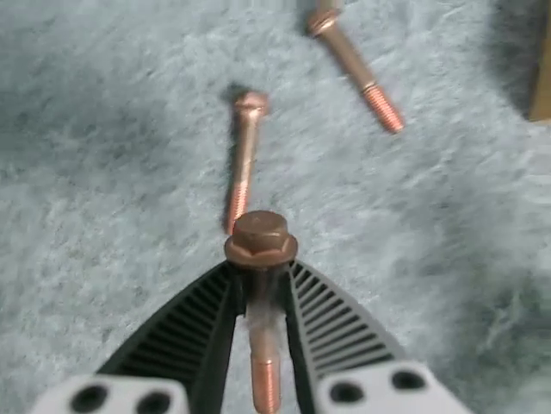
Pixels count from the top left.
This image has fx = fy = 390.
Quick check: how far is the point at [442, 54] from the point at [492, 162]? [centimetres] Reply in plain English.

Roughly 6.4 cm.

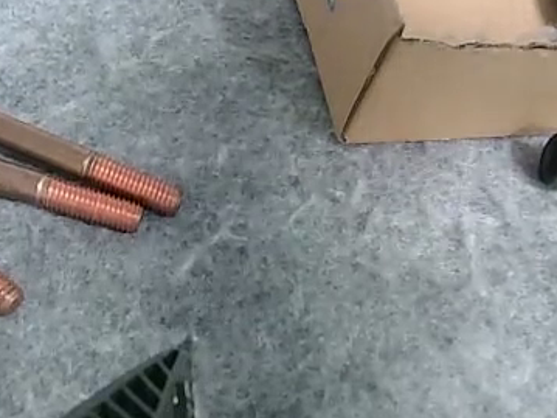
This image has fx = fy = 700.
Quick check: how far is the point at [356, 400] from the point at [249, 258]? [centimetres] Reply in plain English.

Roughly 5.1 cm.

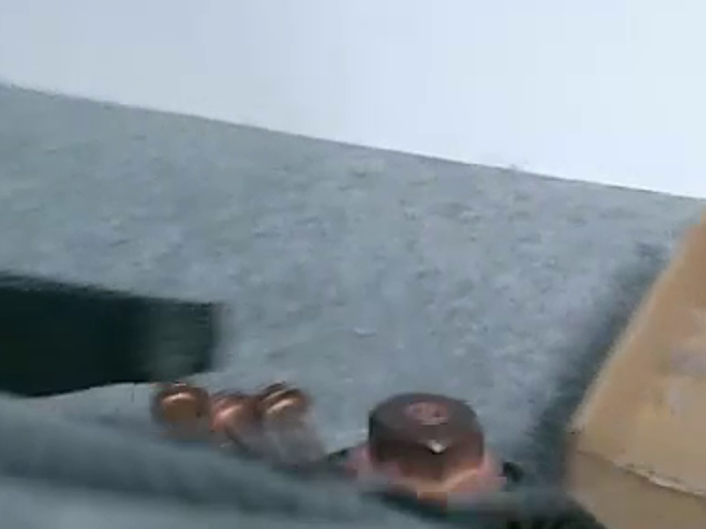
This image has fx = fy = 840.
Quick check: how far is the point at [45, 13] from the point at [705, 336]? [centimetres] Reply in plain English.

Roughly 51.5 cm.

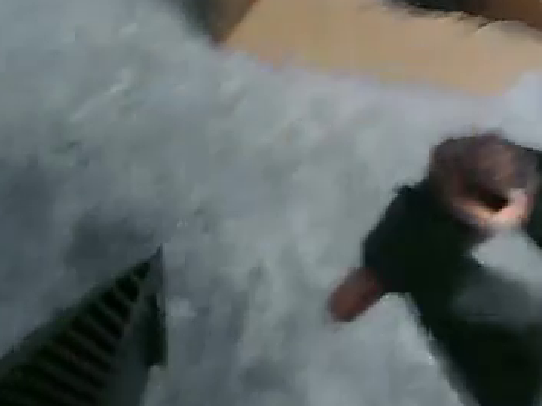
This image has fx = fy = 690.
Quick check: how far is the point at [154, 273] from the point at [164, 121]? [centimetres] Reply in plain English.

Roughly 10.7 cm.

